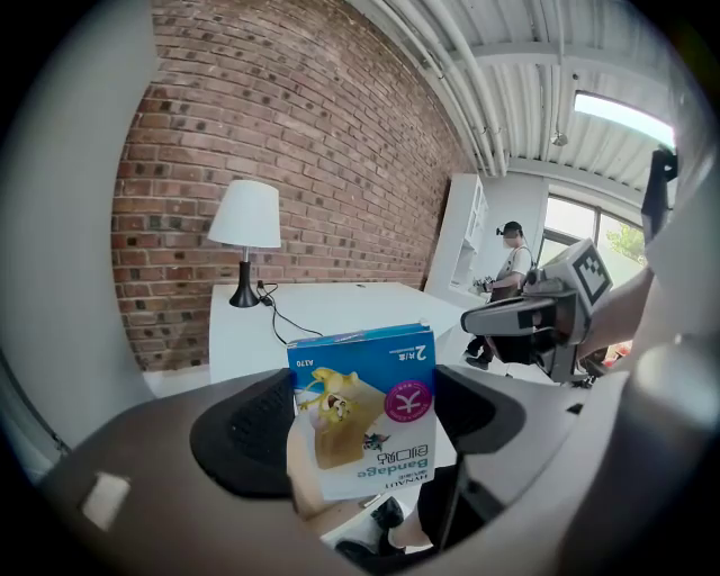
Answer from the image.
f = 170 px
I'm trying to figure out if point <485, 222> or the small blue-and-white bandage box at <366, 411> is closer to the camera. Which?
Answer:
small blue-and-white bandage box at <366, 411>
Do you think point <473, 250> or point <448, 136> is closer to the camera?
Answer:
point <448, 136>
Measure point <408, 207> to point <473, 250>, straight line. Give it in m. Leave out the unit.
Answer:
1.34
is point <374, 185> closer than 0.7 m to the camera
Answer:
no
